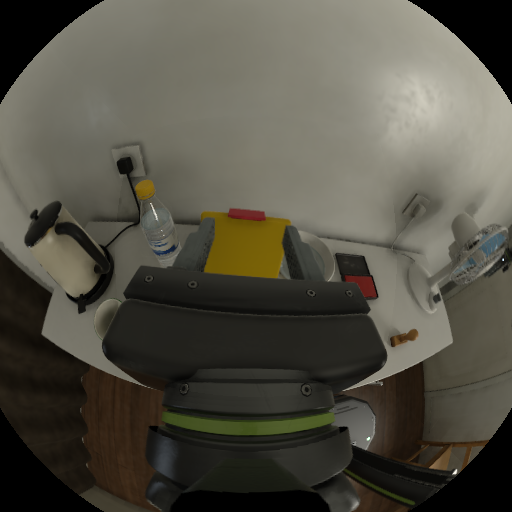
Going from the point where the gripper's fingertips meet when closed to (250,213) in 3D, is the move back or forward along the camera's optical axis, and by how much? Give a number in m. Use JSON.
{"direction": "forward", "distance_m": 0.047}

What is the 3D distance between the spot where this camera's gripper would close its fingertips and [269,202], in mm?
291

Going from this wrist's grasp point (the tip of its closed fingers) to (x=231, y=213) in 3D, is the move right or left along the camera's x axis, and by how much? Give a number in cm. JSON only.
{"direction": "left", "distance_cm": 2.2}

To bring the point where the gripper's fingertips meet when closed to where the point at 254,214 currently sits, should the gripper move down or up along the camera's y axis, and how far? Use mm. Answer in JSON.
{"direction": "up", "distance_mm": 26}

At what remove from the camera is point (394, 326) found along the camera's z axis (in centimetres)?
36.9

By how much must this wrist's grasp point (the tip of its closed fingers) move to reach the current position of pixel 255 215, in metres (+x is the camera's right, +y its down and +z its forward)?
(0.005, -0.024, 0.043)

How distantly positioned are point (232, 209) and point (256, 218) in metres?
0.035

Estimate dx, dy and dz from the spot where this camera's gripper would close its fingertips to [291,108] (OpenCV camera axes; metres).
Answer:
(0.069, -0.240, 0.078)

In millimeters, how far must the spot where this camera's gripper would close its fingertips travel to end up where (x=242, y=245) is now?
79

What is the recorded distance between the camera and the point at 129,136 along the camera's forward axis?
0.844ft

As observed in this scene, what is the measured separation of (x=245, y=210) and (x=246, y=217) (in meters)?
0.019

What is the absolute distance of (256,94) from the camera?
0.723 feet

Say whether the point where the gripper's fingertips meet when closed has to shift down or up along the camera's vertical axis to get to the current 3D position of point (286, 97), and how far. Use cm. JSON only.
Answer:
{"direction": "up", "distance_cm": 25.2}

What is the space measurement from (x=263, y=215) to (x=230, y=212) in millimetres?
39

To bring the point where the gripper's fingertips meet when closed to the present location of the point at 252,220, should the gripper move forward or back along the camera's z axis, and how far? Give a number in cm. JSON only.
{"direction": "forward", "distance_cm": 5.7}

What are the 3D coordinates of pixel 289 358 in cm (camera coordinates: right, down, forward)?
(1.0, 3.2, 4.9)

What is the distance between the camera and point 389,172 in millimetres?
319

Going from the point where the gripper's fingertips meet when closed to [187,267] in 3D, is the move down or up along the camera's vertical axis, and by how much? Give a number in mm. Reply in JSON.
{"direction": "down", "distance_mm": 30}

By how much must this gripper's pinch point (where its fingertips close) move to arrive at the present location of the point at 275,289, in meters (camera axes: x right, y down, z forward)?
(0.014, 0.037, -0.088)

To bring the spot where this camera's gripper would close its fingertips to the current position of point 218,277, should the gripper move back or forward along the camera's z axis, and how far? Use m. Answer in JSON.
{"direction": "back", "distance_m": 0.086}
